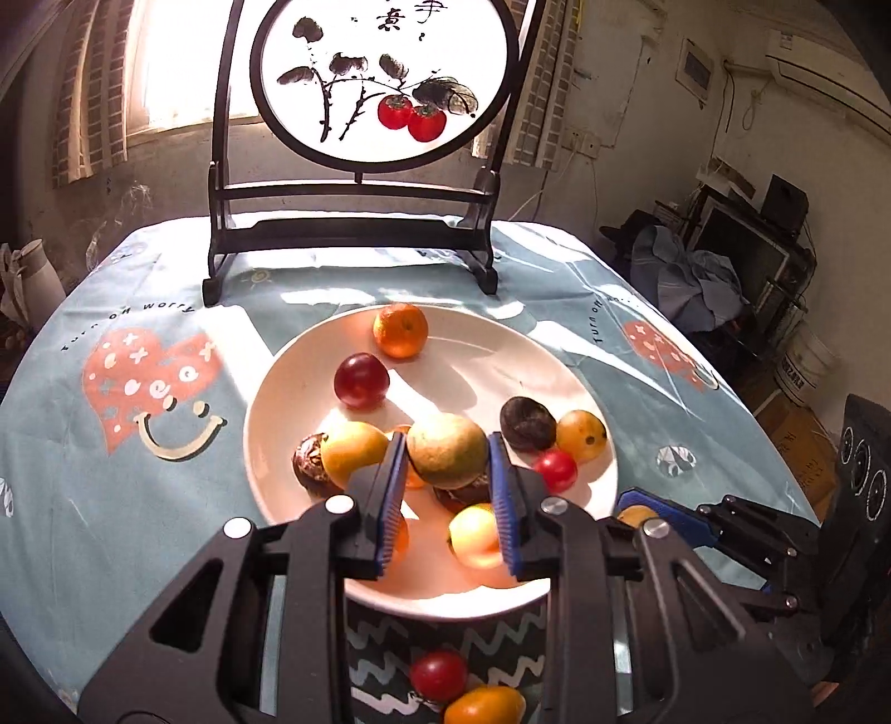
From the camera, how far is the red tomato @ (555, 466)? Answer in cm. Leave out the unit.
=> 20.9
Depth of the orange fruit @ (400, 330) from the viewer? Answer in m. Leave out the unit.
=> 0.273
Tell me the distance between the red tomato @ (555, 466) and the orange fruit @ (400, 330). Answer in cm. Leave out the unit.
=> 15.6
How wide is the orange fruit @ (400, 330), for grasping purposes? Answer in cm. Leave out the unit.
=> 4.5
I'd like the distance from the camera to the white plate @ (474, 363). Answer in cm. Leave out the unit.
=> 31.0
